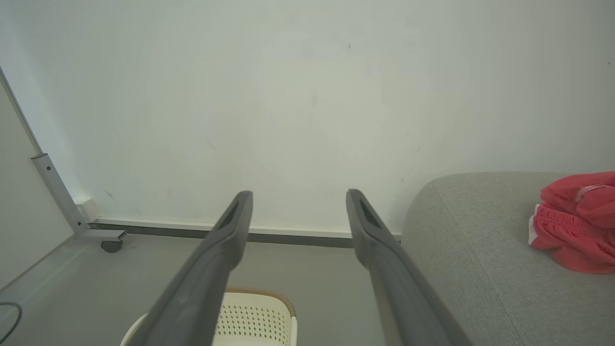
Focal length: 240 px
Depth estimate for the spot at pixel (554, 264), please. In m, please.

0.25 m

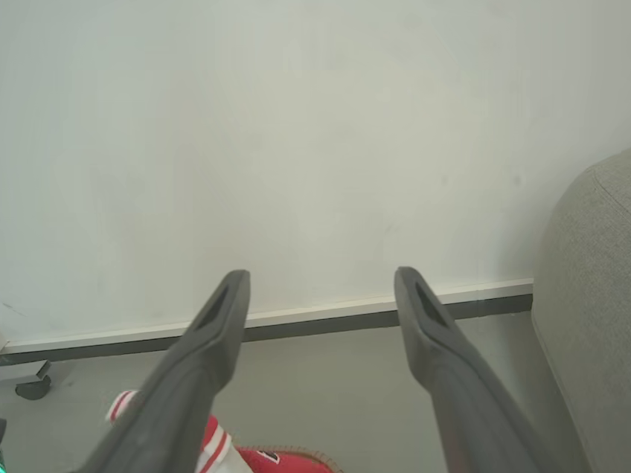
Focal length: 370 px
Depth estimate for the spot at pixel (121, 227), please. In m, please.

0.61 m

